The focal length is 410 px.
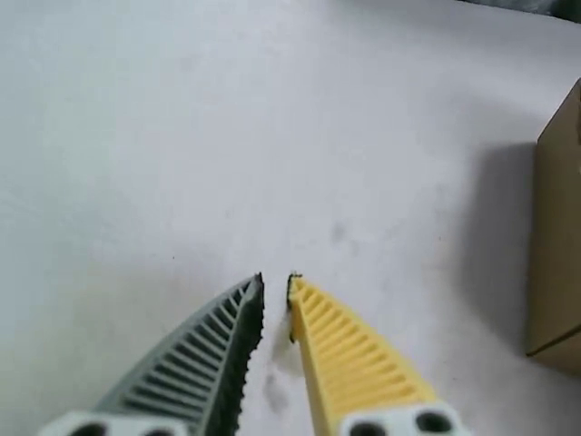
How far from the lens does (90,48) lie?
0.321 metres

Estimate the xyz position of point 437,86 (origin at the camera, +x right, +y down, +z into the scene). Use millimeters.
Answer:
(104, -95, 292)

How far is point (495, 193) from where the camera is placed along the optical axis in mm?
239

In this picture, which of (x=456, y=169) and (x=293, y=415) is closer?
(x=293, y=415)

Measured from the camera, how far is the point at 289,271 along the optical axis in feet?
0.703

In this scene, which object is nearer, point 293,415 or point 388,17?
point 293,415

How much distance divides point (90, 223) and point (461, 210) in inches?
8.30

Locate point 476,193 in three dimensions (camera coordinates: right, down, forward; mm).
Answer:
(108, -16, 240)

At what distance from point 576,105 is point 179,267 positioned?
0.222 m

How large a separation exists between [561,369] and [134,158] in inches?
10.06

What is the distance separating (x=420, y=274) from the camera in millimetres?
212

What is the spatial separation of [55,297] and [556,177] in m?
0.261

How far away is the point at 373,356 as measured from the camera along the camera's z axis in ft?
0.326

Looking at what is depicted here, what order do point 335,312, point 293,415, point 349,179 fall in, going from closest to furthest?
point 335,312 < point 293,415 < point 349,179

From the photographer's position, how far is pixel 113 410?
0.258 ft

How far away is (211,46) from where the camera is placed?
1.055ft

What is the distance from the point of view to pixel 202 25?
0.337 metres
